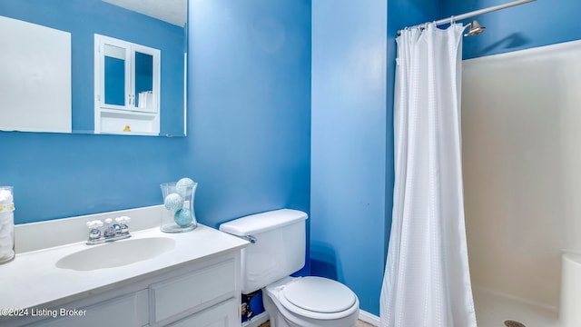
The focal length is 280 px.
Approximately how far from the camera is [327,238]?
6.81ft

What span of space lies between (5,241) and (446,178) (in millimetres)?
1974

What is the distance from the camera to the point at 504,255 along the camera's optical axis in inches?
78.3

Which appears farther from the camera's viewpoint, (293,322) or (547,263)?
(547,263)

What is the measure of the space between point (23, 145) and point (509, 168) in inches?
105

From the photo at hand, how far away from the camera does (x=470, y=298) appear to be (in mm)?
1535

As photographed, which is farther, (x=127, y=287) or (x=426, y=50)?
(x=426, y=50)

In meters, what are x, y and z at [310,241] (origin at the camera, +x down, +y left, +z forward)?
(0.60, -0.15, 2.18)

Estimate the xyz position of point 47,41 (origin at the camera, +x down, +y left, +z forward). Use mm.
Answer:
(-461, 916, 1058)

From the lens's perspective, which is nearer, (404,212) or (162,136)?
(162,136)

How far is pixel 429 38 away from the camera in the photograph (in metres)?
1.59

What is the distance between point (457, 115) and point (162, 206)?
5.36ft

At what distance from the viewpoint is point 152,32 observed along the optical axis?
4.37 ft

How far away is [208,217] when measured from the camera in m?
1.53

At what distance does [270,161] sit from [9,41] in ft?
4.22

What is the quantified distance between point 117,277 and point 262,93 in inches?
51.0

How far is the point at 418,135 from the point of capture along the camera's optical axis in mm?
1624

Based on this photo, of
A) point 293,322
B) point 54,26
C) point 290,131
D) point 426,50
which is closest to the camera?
point 54,26

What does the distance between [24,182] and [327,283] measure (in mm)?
1441

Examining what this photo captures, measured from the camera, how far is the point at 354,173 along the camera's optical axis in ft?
6.28

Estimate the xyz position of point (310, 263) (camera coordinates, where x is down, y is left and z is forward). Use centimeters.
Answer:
(78, -15, 218)

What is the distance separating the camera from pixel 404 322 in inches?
63.3

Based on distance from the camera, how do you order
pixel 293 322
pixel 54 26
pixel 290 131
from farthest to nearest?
pixel 290 131, pixel 293 322, pixel 54 26
